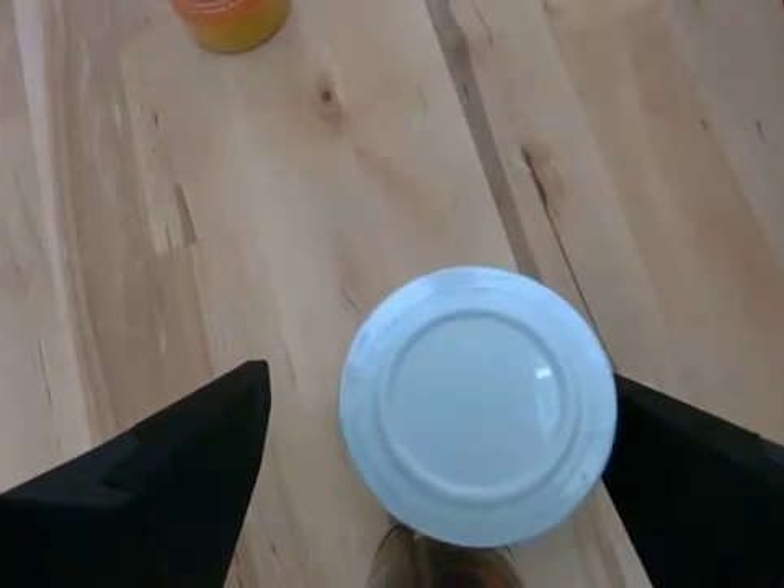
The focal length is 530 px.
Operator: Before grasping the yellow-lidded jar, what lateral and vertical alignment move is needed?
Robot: 69 millimetres to the left and 84 millimetres up
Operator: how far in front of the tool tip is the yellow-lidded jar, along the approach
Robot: 140 millimetres
